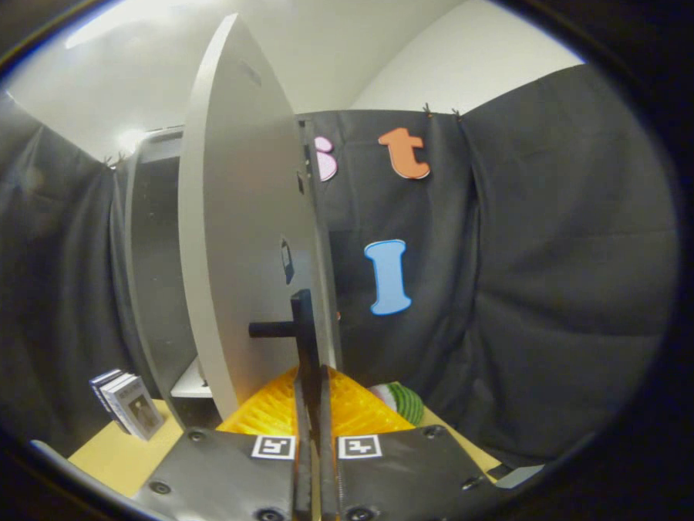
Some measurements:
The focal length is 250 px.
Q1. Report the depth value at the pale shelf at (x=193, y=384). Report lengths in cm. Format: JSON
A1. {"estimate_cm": 40.2}

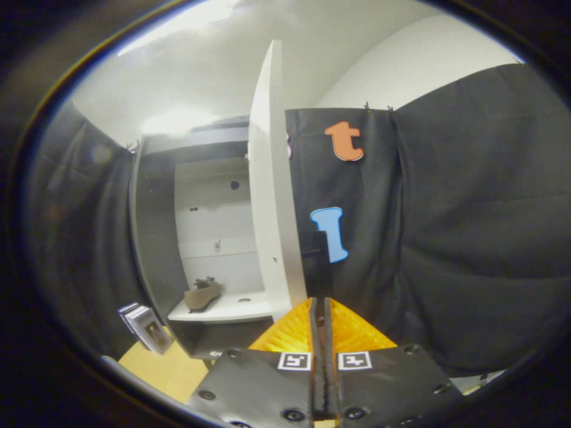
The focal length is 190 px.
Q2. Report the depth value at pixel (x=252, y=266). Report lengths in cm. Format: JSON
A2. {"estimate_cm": 78.1}

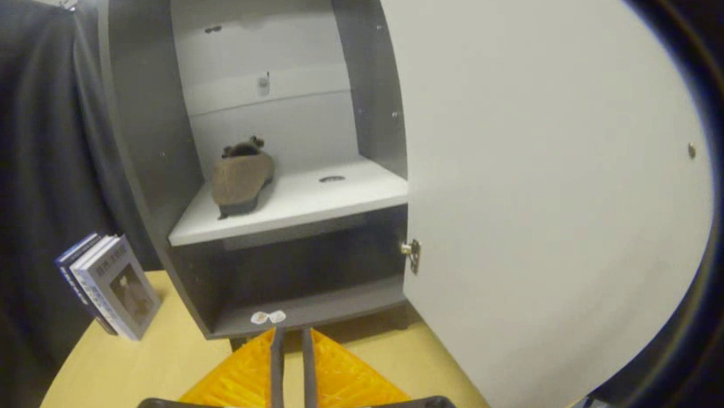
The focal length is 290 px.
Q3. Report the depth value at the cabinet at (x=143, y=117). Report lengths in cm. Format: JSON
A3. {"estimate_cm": 28.8}

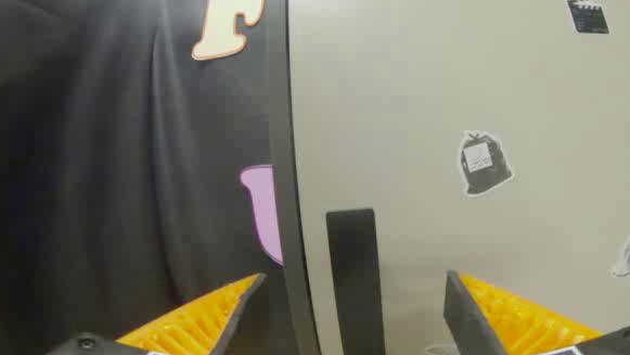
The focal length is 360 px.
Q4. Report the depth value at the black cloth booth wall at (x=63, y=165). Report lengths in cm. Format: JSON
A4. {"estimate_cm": 71.2}

